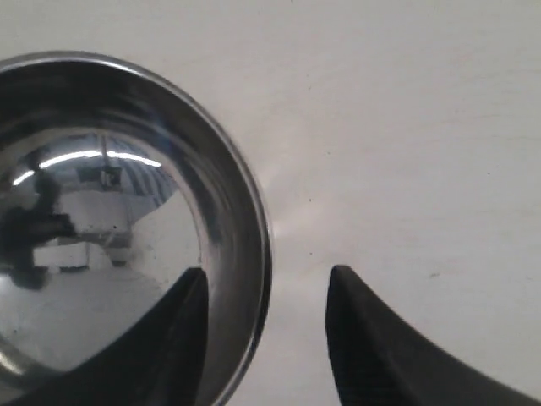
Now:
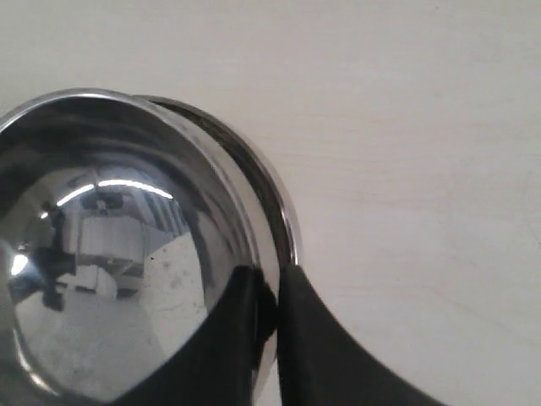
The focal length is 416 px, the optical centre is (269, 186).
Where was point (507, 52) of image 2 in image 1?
[42, 13]
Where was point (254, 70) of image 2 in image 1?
out of view
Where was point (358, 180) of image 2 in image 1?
out of view
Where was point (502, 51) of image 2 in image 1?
[38, 12]
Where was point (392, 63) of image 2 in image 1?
out of view
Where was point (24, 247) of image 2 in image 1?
out of view
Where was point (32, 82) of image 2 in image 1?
out of view
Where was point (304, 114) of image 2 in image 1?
out of view
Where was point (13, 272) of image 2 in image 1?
out of view
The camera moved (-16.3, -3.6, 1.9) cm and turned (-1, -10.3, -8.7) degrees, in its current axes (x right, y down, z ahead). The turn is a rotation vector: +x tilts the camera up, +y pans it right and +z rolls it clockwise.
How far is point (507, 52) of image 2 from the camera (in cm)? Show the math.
Match in image 1: (42, 13)
Lens distortion: small
Without the rotation = (42, 13) rotated by (1, 10.3, 8.7) degrees = (156, -8)
Disparity in x = 156 − 507 = -351 px
Pixels from centre = 156 − 269 = -113 px
Depth = (focal length × move right − pixels from centre × move ahead) / disparity = (416 × (-16.3) − (-113) × 1.9) / (-351) = (-6780.8 − (-214.7)) / (-351) = -6566.1 / (-351) = 18.7 cm
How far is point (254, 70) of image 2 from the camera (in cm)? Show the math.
Match in image 1: out of view, so can't triangulate
Depth by eye ≈ 22.1 cm
